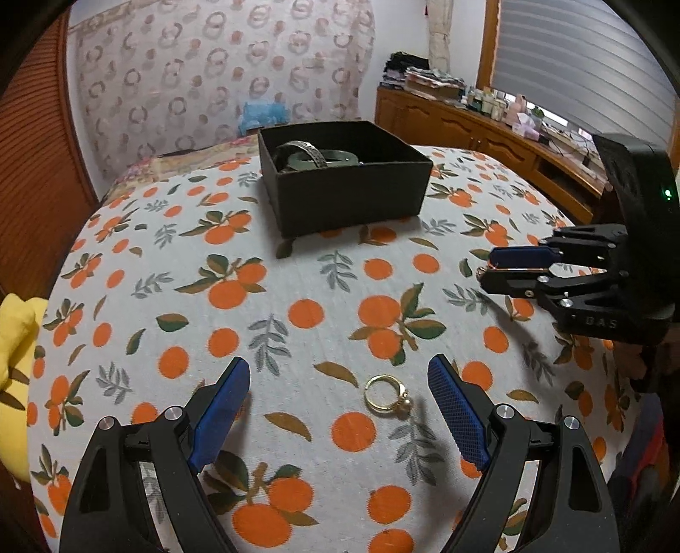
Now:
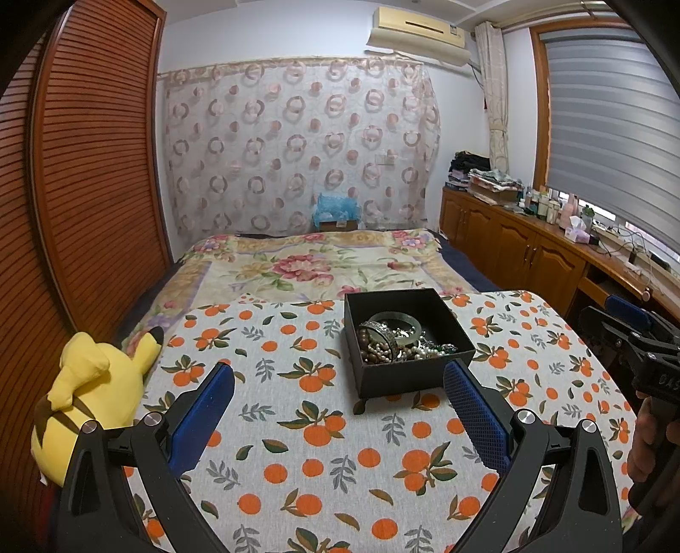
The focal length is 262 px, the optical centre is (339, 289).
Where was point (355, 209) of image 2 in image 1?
[283, 112]
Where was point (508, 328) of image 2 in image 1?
[465, 175]
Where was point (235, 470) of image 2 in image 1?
[125, 371]
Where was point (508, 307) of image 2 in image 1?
[460, 160]
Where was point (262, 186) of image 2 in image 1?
[183, 106]
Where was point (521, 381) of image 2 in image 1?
[494, 222]
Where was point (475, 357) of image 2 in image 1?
[431, 193]
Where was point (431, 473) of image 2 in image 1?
[407, 328]
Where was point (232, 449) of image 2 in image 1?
[122, 341]
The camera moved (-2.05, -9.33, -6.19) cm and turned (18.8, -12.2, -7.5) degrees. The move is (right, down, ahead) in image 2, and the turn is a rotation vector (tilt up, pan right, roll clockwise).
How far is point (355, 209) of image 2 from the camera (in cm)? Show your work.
Same point in image 1: (283, 112)
Lens distortion: too large to triangulate
Depth: about 206.5 cm
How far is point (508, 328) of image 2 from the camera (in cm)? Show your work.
Same point in image 1: (465, 175)
Lens distortion: too large to triangulate
Depth: about 36.0 cm
